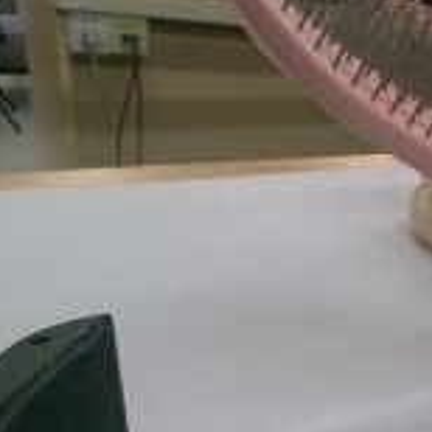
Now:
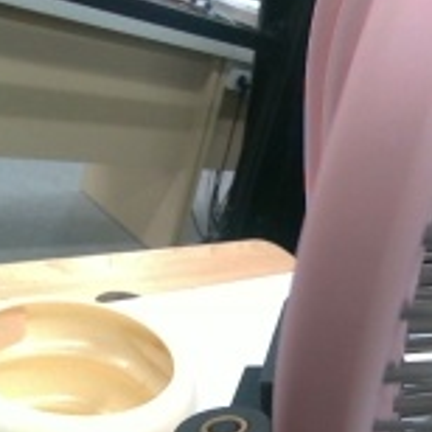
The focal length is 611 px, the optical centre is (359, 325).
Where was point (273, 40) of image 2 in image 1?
out of view
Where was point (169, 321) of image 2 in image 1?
out of view
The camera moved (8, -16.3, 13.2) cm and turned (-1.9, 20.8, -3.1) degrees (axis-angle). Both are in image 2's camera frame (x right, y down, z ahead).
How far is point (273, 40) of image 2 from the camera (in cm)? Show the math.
Match in image 1: out of view, so can't triangulate
Estimated depth ≈ 140.0 cm
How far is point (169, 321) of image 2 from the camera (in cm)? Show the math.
Match in image 1: out of view, so can't triangulate
Estimated depth ≈ 47.1 cm
